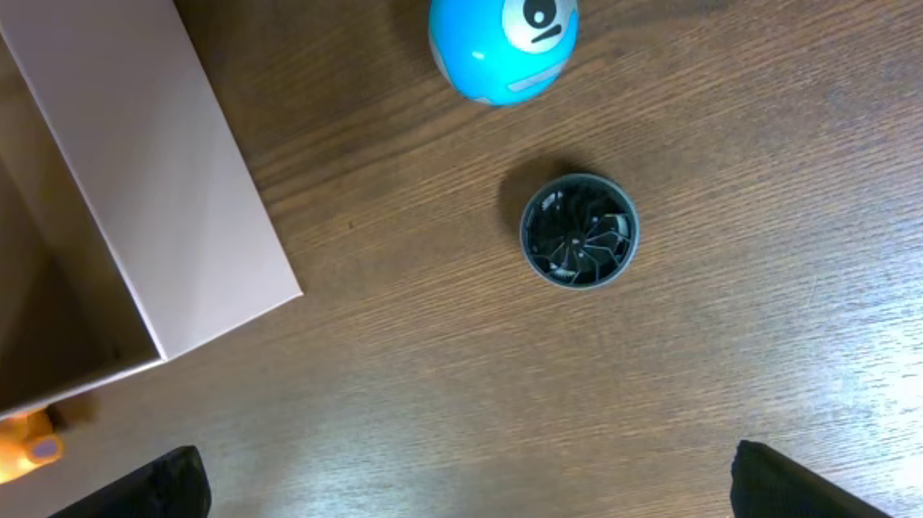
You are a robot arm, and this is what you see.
Query: For the TCP to reach the blue ball located at [501, 40], what translation is needed in the TCP frame?
Result: Right 0.016 metres / up 0.074 metres / forward 0.139 metres
